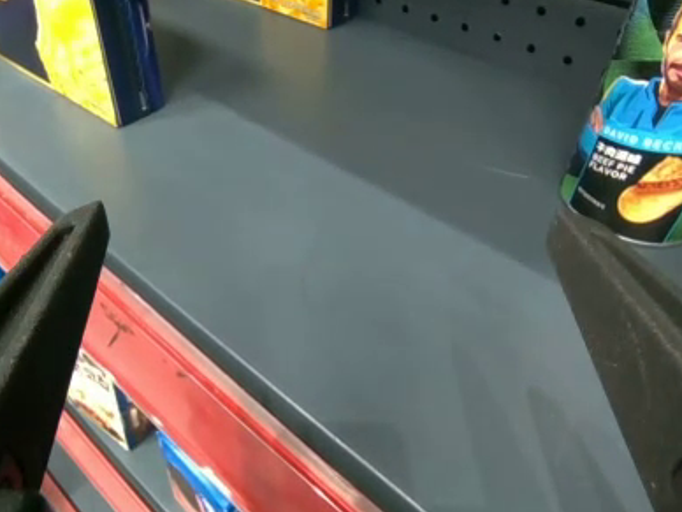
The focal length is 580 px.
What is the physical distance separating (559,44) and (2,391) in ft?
1.285

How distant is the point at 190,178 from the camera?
31.6 centimetres

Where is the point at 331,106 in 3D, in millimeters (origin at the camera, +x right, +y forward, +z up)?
(-7, 371, 96)

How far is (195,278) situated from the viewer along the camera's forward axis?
0.270 m

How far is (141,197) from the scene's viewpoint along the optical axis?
30.3cm

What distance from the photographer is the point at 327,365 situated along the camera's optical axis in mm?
245

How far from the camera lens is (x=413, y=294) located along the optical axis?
0.274 m

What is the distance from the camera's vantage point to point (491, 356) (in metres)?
0.255

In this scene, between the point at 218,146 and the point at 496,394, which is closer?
the point at 496,394

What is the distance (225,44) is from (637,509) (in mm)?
371

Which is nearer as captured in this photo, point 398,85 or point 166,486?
point 398,85

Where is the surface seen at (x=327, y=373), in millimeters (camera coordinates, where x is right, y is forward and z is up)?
(-6, 242, -48)

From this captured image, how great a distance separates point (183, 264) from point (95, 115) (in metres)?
0.141

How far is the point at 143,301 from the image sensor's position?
0.260m

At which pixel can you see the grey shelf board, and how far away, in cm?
[347,259], 28.5 cm

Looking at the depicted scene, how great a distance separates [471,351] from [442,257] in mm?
53

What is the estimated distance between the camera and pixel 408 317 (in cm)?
26.5

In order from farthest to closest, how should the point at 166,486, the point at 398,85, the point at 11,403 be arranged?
the point at 166,486 → the point at 398,85 → the point at 11,403
